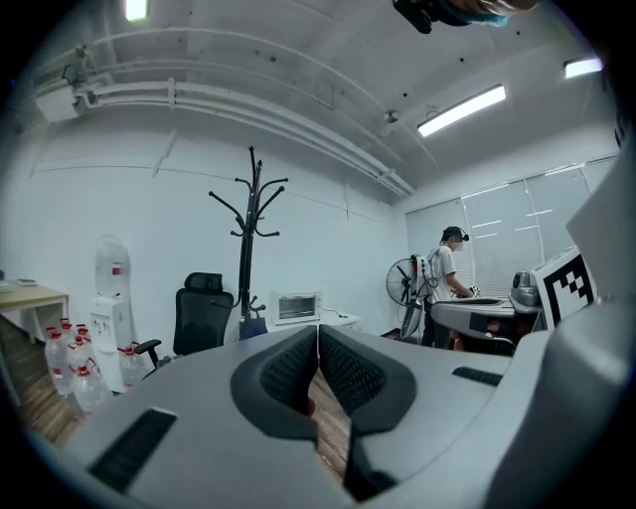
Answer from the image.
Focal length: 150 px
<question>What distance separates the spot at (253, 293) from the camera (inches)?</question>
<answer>58.2 in.</answer>
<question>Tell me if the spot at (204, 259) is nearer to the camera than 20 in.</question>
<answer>Nope.</answer>
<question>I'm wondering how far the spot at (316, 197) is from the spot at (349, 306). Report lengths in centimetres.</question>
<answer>166.8 cm.</answer>
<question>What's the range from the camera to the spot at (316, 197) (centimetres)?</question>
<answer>208.0 cm.</answer>
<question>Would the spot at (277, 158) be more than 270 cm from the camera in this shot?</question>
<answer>Nope.</answer>
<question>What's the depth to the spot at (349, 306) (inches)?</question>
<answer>83.5 in.</answer>
